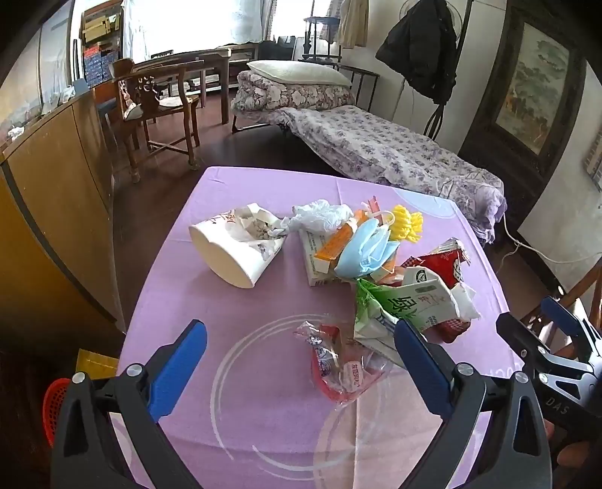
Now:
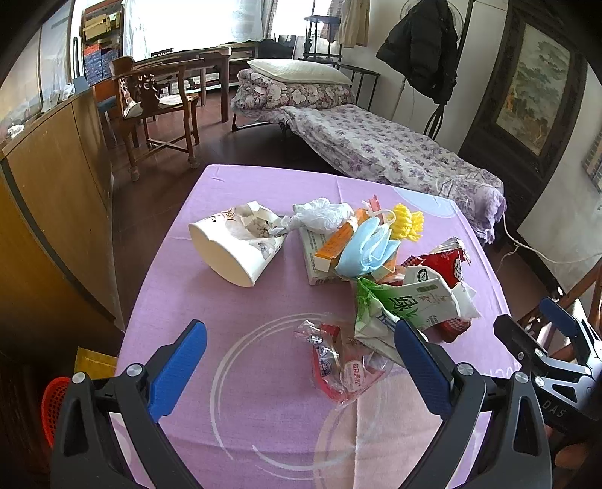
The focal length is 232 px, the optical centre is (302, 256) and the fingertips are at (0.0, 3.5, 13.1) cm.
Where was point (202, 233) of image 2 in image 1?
[203, 235]
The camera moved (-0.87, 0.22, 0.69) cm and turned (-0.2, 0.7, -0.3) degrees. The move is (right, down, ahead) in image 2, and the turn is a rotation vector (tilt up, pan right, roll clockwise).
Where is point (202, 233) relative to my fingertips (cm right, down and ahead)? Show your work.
Match in image 1: (203, 235)
Lens distortion: small
Without the rotation = (203, 235) rotated by (0.2, -0.7, 0.3) degrees = (200, 234)
Shift in x = 200 - 202 = -2 px, too small to triangulate
Estimated depth ≈ 19.9 cm
Right of the camera ≈ -9.1 cm
Down from the camera ≈ -2.1 cm
Offset = (right, down, depth) - fingertips = (-9.1, -2.1, 19.9) - (0.0, 3.5, 13.1) = (-9.1, -5.6, 6.8) cm
Between the fingers? no
